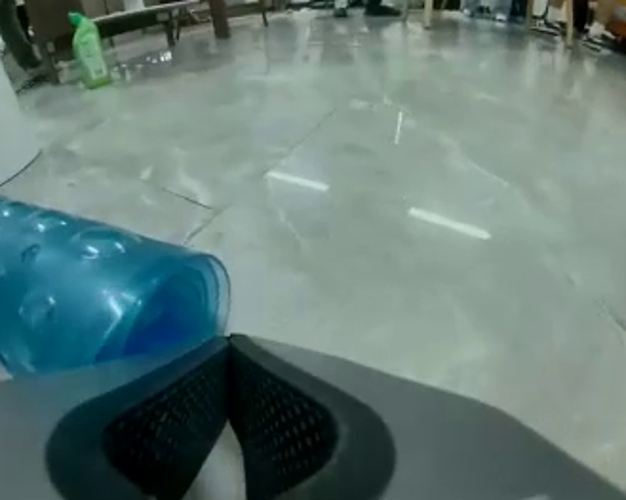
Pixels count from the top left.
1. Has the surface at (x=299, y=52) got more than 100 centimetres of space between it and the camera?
no
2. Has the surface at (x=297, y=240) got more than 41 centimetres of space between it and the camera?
no
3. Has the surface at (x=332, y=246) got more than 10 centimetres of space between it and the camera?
yes
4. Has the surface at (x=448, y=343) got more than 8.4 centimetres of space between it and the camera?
yes
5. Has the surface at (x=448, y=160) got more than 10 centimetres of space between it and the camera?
yes
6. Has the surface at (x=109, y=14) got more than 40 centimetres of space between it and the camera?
yes
